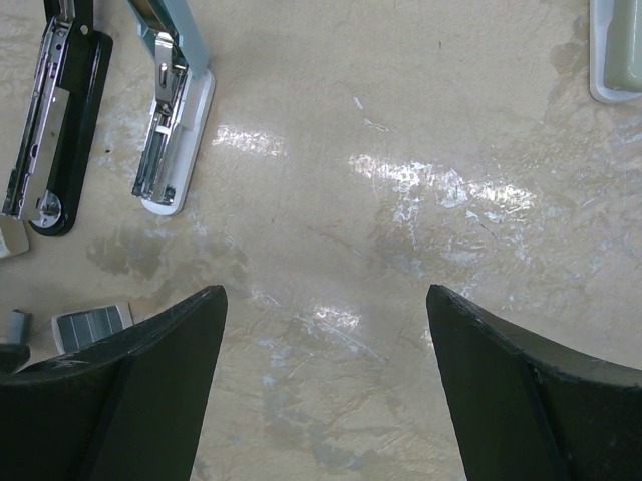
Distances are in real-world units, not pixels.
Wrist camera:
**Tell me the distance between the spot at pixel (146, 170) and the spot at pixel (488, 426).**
approximately 24 centimeters

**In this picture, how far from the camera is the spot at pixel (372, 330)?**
approximately 27 centimeters

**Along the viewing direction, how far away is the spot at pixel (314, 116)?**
approximately 26 centimeters

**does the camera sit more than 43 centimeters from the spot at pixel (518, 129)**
no

